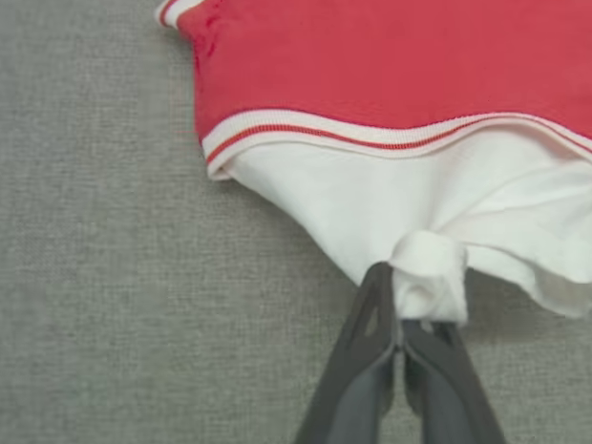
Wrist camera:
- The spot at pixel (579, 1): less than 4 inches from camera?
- No
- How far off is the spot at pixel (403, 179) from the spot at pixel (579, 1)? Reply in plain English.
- The Euclidean distance from the spot at pixel (579, 1) to the spot at pixel (403, 179) measures 7.9 inches.
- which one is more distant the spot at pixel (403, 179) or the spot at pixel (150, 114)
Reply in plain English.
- Between the spot at pixel (150, 114) and the spot at pixel (403, 179), the one that lies farther from the camera is the spot at pixel (150, 114).
